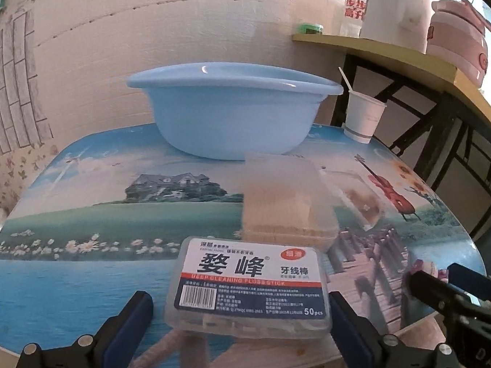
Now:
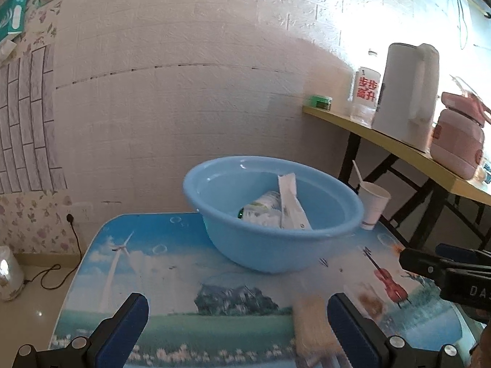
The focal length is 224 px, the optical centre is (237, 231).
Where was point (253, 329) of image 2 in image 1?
[184, 216]
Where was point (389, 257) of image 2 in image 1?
[388, 169]
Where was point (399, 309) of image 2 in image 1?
[403, 220]
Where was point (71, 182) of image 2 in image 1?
[56, 131]
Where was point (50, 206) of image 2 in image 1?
[39, 159]
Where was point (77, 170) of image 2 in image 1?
[61, 118]
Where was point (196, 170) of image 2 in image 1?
[150, 70]
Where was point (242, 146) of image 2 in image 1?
hidden
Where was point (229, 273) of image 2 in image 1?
[174, 163]
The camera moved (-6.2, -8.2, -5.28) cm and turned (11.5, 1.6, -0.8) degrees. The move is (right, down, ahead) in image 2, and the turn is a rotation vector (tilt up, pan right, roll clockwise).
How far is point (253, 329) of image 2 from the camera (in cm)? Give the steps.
Same point in image 1: (184, 216)
Lens distortion: too large to triangulate
Depth by eye ≈ 22.0 cm
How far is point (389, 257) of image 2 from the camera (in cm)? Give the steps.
Same point in image 1: (388, 169)
Lens distortion: too large to triangulate
Depth by eye ≈ 34.2 cm
